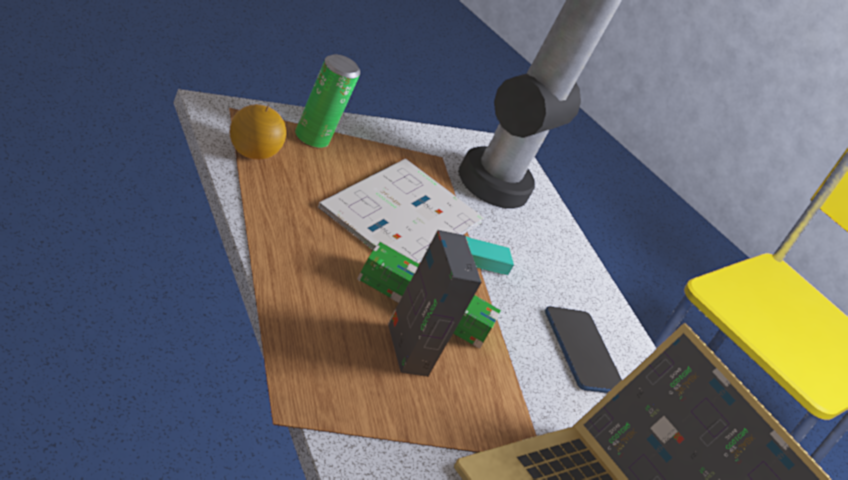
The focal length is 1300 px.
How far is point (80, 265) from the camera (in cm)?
290.5
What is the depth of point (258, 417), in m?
2.76
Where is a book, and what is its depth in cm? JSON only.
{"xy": [400, 210], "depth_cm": 183.5}
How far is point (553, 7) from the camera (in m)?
4.57
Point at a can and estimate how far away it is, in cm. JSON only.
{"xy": [327, 101], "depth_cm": 183.7}
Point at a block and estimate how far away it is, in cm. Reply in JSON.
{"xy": [491, 256], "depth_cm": 181.3}
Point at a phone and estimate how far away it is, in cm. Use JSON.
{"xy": [583, 349], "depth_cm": 175.8}
